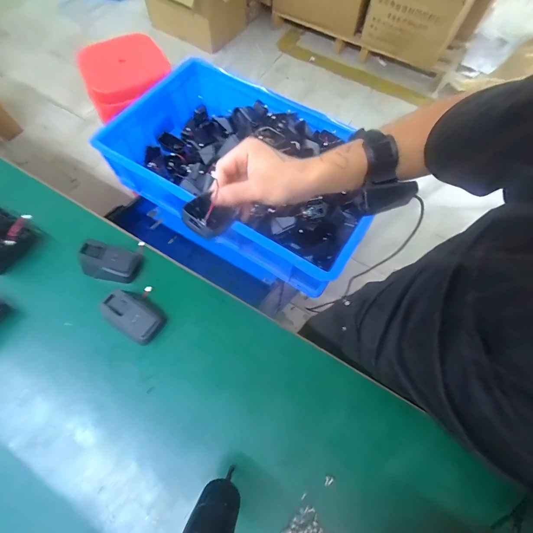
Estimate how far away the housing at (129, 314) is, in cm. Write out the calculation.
Opposite edges: (111, 292), (155, 336)
Real size ≈ 7.2 cm
Size in the image = √((155 - 111)² + (336 - 292)²) = 62 px
Focal length ≈ 290 px
Distance = focal length · real size / size in the image = 290 · 7.2 / 62 = 33.7 cm
